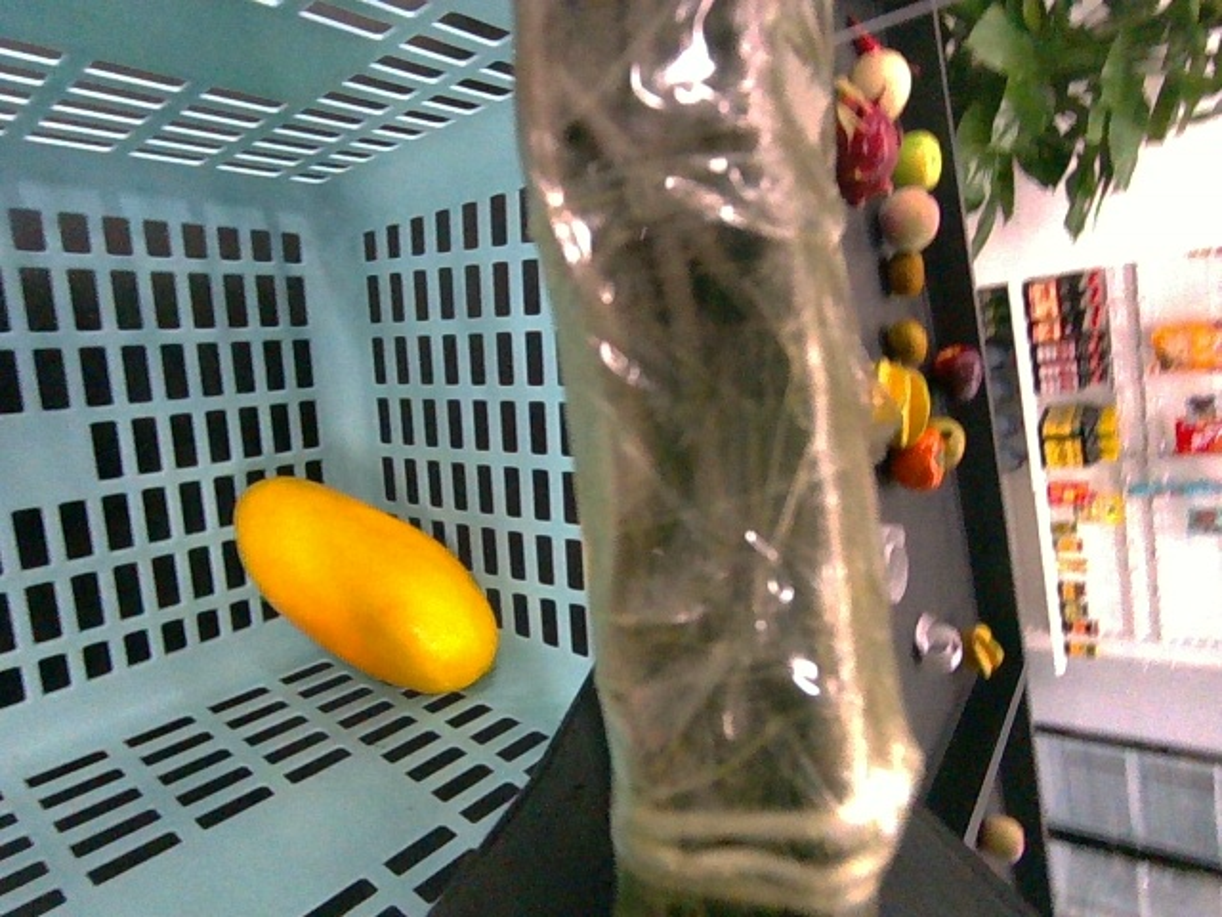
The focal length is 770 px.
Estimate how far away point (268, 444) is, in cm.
34.0
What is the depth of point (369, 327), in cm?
34.9
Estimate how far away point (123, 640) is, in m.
0.296
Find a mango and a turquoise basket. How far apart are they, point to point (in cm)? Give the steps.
Mango: pixel (365, 583), depth ≈ 30.4 cm
Turquoise basket: pixel (155, 308), depth ≈ 29.9 cm
Offset in the image plane ≈ 13.7 cm
Depth offset = 30.4 - 29.9 = 0.5 cm
Distance = √(offset in the image plane² + depth offset²) = √(13.7² + 0.5²) = 13.7 cm
